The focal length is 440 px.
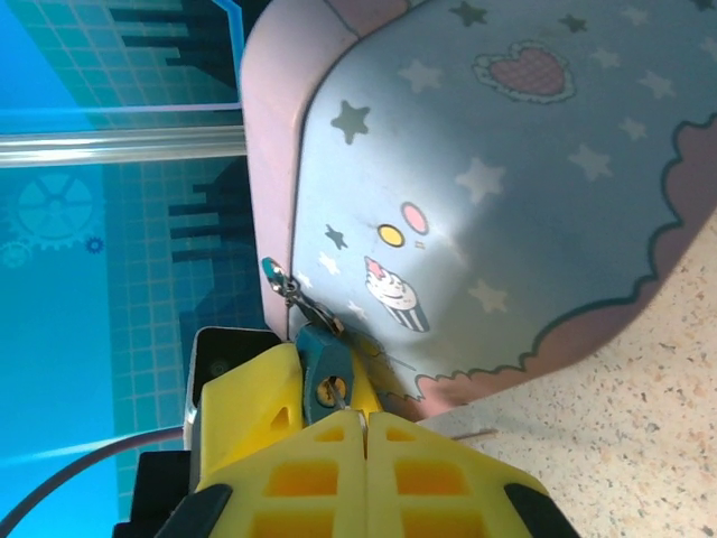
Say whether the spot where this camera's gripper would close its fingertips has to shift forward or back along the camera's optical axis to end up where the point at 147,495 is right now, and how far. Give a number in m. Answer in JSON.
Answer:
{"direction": "forward", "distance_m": 0.060}

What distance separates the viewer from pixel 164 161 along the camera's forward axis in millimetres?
792

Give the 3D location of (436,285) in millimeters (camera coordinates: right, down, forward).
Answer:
(13, 2, 77)

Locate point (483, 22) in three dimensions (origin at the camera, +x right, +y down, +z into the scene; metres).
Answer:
(0.020, -0.041, 0.072)

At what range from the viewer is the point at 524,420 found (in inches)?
10.54

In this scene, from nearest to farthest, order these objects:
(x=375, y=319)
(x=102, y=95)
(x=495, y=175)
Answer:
1. (x=495, y=175)
2. (x=375, y=319)
3. (x=102, y=95)

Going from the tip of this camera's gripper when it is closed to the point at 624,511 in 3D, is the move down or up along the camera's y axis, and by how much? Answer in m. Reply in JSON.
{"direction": "down", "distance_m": 0.073}

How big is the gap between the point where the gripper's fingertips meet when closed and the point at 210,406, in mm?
54

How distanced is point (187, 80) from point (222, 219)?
0.773ft

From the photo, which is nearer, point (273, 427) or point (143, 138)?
point (273, 427)

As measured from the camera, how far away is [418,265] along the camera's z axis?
77 millimetres

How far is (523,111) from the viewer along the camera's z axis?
0.065 m

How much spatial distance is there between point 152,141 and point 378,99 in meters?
0.819

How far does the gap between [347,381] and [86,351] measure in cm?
73.9

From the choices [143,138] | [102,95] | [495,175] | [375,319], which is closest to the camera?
[495,175]

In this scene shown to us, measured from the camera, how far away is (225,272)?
30.53 inches

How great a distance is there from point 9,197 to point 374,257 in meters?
0.879

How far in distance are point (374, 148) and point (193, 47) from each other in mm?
654

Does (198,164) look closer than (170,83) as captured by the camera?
No

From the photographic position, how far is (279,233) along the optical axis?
11.3cm

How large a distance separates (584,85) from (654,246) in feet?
0.088

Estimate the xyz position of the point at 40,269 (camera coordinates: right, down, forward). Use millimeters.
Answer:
(-525, -7, 714)

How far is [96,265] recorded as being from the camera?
73.3cm

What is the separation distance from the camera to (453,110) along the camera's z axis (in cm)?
6.6

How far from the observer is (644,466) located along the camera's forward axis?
7.15 inches

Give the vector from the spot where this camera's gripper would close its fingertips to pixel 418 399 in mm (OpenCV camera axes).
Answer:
(14, -2, 22)

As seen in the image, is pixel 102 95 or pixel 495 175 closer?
pixel 495 175
